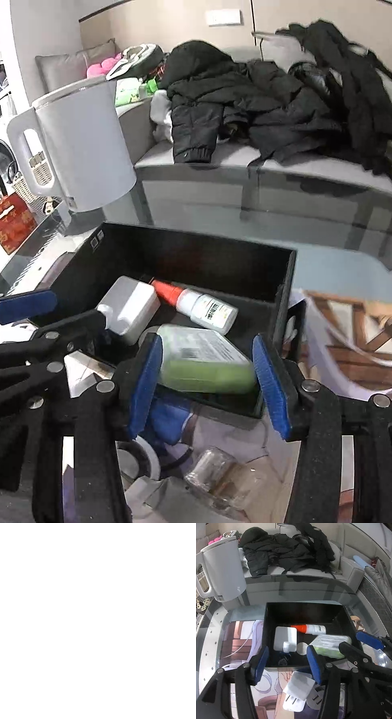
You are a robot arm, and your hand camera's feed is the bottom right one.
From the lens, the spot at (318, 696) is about 12 cm away.
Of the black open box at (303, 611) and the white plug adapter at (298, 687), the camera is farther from the black open box.
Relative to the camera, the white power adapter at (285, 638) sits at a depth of 18 cm.
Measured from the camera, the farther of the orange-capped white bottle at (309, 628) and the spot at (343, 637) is the orange-capped white bottle at (309, 628).
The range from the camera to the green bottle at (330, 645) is 16 cm.
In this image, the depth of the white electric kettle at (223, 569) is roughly 18 cm.
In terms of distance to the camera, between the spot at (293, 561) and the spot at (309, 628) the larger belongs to the spot at (293, 561).
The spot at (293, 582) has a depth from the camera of 37 cm.
